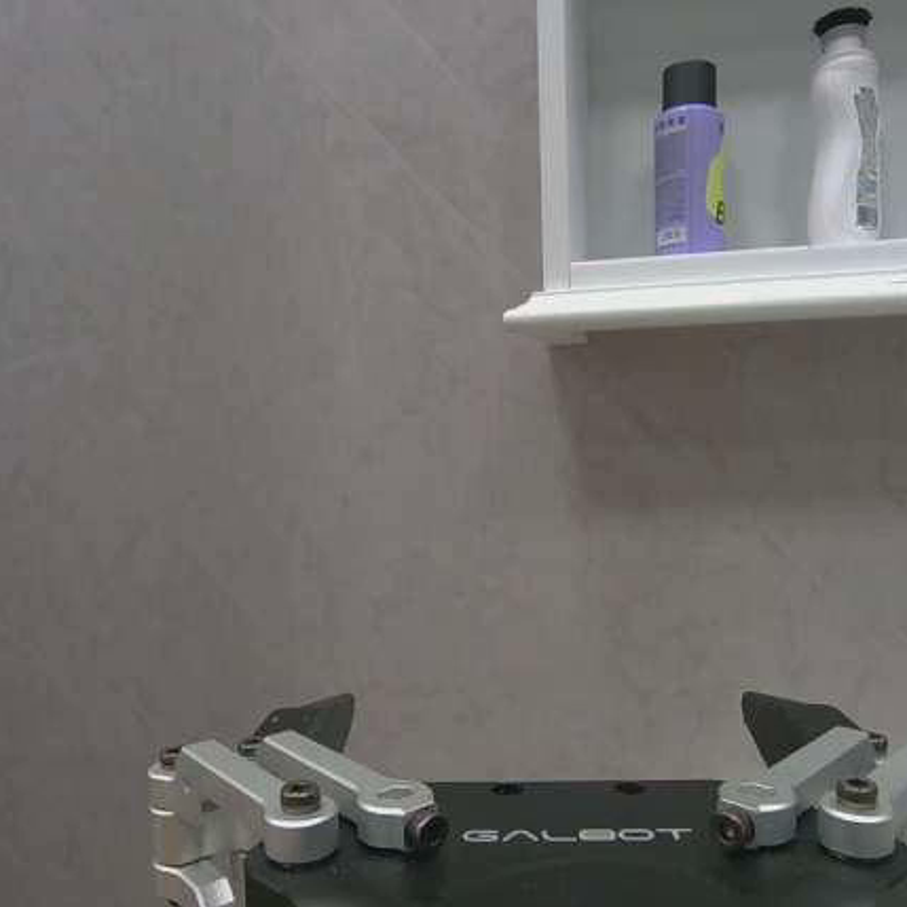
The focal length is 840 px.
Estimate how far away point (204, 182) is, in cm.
58.8
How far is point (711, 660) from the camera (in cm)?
62.5
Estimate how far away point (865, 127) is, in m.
0.43
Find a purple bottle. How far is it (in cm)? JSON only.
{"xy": [692, 157], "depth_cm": 44.6}
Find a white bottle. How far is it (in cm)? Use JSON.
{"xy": [844, 130], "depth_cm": 43.2}
